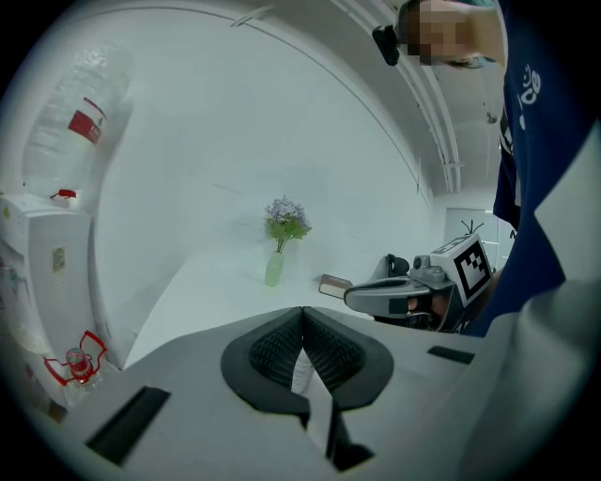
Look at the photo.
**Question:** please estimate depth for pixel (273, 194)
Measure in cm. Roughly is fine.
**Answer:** 59 centimetres or so.

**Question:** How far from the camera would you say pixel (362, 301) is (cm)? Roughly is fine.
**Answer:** 16 centimetres, roughly.

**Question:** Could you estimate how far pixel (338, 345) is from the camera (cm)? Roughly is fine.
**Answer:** Somewhere near 7 centimetres.

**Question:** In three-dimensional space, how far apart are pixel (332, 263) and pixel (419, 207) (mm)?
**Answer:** Somewhere around 1972 millimetres.

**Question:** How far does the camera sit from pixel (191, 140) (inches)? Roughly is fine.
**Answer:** Pixel (191, 140) sits about 15 inches away.

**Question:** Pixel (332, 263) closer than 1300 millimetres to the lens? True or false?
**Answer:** true

